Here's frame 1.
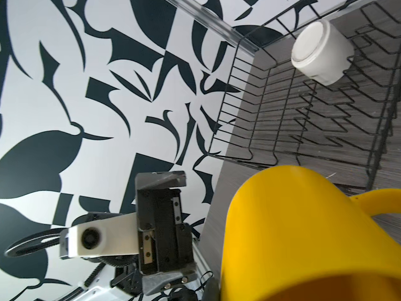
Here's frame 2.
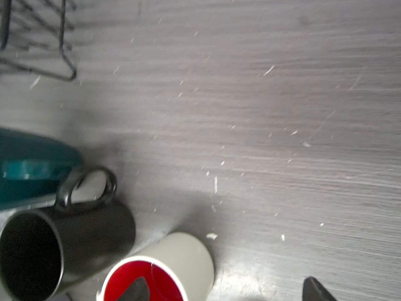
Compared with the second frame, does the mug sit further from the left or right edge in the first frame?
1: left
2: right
1
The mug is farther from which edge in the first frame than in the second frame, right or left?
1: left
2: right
1
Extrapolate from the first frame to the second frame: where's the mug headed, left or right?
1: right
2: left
2
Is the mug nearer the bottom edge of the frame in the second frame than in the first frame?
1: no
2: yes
2
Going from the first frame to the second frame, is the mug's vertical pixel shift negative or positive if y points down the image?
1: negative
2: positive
2
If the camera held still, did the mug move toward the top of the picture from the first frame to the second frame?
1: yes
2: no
2
